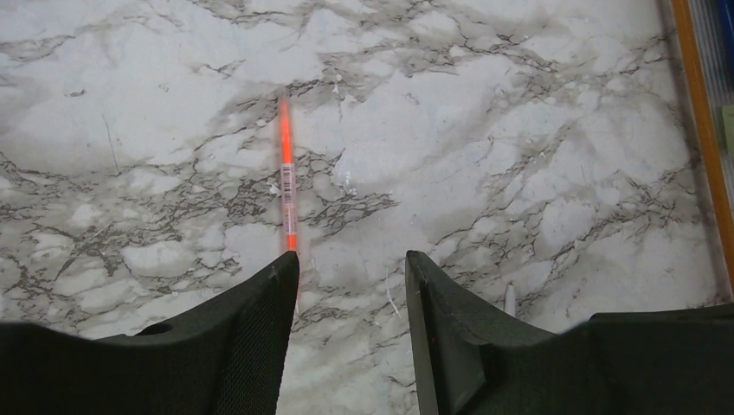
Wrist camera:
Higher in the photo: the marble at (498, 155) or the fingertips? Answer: the marble at (498, 155)
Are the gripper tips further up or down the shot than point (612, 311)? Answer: up
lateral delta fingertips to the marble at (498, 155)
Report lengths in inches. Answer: 4.7 inches right
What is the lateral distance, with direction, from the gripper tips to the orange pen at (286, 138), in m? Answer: 0.049 meters left
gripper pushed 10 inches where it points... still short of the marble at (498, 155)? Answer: no
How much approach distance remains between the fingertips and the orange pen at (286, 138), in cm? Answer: 12.2 centimeters
